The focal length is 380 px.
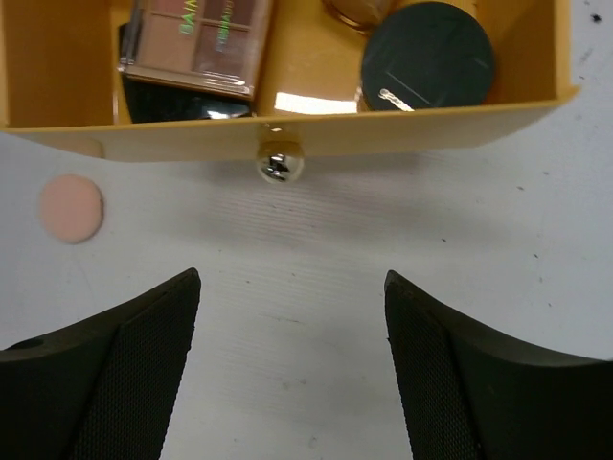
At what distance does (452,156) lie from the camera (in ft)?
0.972

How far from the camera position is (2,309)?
13.47 inches

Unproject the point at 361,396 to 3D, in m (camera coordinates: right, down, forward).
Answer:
(0.046, 0.134, 0.312)

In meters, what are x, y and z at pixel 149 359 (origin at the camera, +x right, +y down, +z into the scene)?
(-0.043, 0.034, 0.101)

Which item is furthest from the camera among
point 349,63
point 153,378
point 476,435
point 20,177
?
point 20,177

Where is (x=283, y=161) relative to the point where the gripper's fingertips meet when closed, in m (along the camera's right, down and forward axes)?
(-0.004, -0.050, 0.020)

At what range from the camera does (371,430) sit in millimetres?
313

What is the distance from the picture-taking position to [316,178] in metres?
0.308

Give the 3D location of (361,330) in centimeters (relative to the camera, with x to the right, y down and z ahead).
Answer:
(4.5, 7.8, 31.0)

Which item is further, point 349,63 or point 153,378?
point 349,63

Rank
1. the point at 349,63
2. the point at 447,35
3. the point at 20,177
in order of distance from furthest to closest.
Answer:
the point at 20,177 > the point at 349,63 > the point at 447,35

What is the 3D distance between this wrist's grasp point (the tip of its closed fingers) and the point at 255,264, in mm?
171

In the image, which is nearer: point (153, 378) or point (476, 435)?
point (476, 435)

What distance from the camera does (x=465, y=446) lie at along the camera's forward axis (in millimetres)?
75

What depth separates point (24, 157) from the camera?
13.11 inches

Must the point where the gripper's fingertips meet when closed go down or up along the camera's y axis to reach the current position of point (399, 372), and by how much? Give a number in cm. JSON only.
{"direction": "down", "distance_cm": 2.8}

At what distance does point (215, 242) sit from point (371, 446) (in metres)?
0.216

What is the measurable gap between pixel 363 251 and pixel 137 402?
0.762ft

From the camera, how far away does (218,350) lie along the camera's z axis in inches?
12.72

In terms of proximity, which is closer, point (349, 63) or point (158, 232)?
point (349, 63)

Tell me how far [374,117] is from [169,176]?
234 millimetres

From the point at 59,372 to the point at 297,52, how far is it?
195 millimetres

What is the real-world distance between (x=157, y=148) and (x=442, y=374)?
0.515 ft

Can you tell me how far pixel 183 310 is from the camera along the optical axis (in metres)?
0.128

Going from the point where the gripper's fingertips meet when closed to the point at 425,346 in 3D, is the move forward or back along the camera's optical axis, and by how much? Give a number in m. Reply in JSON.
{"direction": "back", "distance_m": 0.053}

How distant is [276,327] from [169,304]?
0.690ft

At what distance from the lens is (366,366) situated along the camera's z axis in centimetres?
31.1
